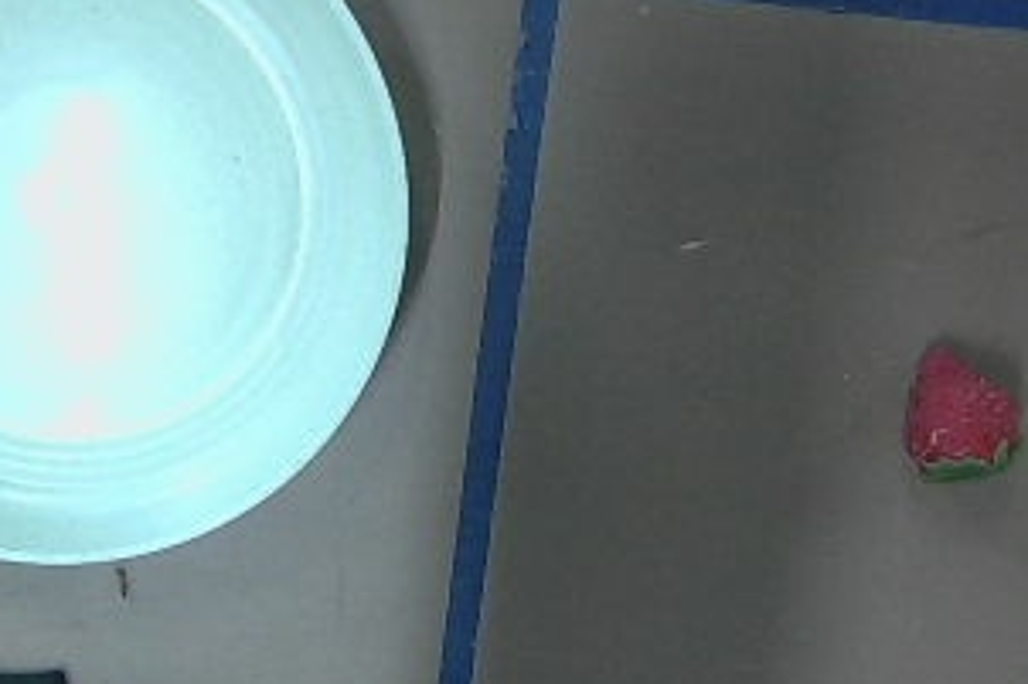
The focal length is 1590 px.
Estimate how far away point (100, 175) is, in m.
0.442
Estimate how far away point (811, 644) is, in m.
0.474
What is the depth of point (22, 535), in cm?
44.8
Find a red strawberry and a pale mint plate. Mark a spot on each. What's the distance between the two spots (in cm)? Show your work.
Red strawberry: pixel (965, 420), depth: about 43.1 cm
Pale mint plate: pixel (42, 182), depth: about 44.2 cm
Offset in the image plane: about 26.1 cm
Depth offset = 44.2 - 43.1 = 1.1 cm
Distance = sqrt(offset in the image plane^2 + depth offset^2) = sqrt(26.1^2 + 1.1^2) = 26.1 cm
